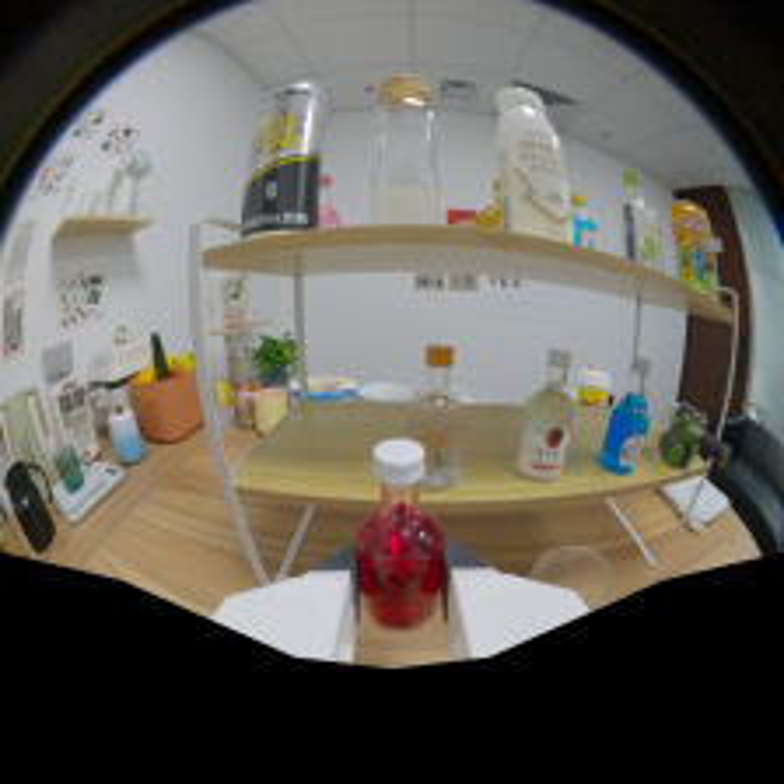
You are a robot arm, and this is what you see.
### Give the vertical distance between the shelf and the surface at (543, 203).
19.7 cm.

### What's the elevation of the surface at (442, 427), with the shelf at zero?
5.0 cm.

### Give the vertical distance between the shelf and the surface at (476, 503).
0.0 cm.

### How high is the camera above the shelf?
12.8 cm.

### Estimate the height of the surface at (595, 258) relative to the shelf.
16.3 cm.

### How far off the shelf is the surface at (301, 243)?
16.1 cm.

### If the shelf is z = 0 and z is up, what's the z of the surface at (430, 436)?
4.3 cm.

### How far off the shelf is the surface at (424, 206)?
18.7 cm.

